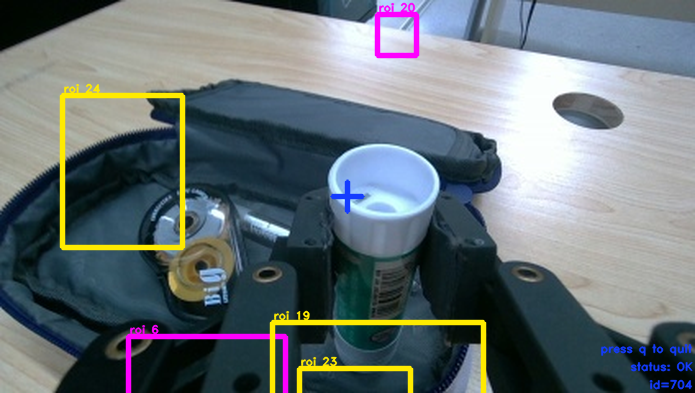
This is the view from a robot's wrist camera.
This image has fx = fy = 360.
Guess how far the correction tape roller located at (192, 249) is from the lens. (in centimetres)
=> 16
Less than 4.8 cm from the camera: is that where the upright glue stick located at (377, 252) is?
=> no
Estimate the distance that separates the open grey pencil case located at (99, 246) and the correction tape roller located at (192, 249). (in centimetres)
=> 6
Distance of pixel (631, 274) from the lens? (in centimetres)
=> 18
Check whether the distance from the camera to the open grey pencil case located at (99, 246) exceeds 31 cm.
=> no
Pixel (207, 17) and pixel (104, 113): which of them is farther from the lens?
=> pixel (207, 17)
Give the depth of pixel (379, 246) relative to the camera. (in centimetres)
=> 8
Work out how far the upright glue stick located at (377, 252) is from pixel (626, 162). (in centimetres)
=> 24
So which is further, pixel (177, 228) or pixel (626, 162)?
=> pixel (626, 162)
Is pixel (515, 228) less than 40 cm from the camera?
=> yes
